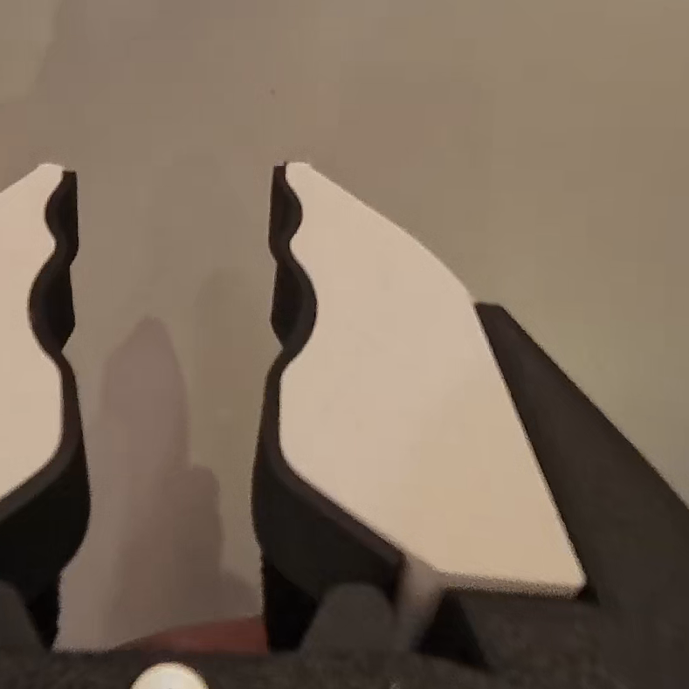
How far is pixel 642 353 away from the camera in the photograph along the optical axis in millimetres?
229

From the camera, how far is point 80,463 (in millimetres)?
73

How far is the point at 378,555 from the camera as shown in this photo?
0.233ft

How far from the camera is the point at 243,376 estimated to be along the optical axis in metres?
0.204

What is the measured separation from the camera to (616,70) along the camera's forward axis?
25.3 cm

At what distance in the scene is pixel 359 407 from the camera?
83mm

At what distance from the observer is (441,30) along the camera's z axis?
0.246 m
